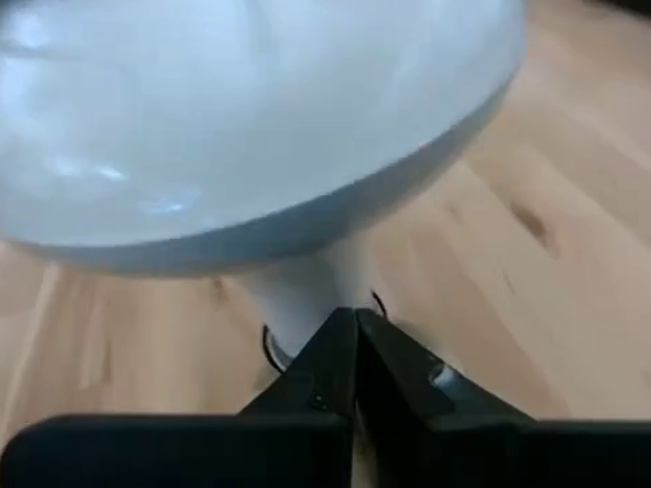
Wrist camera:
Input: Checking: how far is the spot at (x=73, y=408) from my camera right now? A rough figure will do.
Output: 22cm.
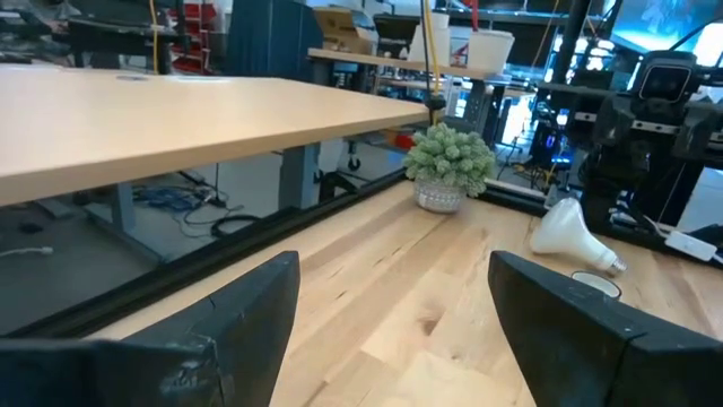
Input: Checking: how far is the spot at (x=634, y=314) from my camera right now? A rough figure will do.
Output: 7cm.
